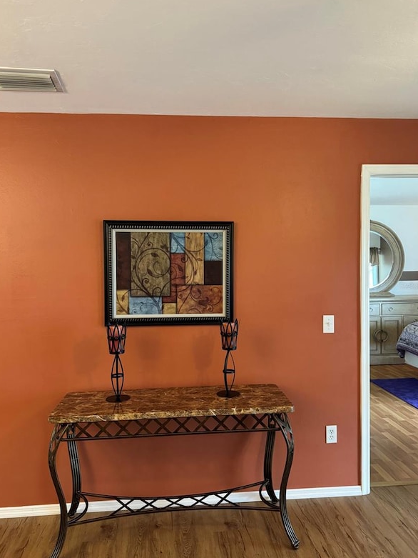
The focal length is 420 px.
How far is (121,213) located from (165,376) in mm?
1027

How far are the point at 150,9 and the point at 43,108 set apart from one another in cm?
115

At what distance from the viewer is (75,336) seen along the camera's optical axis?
2.50 metres

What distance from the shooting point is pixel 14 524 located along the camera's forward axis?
7.87 feet

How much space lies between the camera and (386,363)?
593 centimetres

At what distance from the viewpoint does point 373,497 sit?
265 cm

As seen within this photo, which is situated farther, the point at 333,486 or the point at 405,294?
the point at 405,294

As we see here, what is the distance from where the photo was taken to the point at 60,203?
2.49m

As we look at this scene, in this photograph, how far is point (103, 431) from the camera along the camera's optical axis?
2.31m

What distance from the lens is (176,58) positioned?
186 centimetres

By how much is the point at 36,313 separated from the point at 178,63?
5.18 feet

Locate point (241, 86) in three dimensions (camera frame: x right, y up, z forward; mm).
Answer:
(166, 980, 2155)

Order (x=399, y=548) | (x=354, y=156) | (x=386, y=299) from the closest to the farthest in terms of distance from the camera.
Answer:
(x=399, y=548)
(x=354, y=156)
(x=386, y=299)

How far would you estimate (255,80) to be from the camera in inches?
81.9

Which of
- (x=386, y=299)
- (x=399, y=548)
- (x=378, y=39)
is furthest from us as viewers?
(x=386, y=299)

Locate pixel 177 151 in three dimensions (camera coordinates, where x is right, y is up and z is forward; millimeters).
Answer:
(-188, 769, 2547)

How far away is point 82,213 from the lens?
2502 millimetres

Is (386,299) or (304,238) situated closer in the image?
(304,238)

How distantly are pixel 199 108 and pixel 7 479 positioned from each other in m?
2.46

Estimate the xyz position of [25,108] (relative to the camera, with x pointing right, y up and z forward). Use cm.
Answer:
(-105, 97, 239)

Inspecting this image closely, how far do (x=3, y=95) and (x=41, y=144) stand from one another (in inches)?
12.9

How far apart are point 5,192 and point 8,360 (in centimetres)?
99

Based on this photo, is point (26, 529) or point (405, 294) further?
point (405, 294)
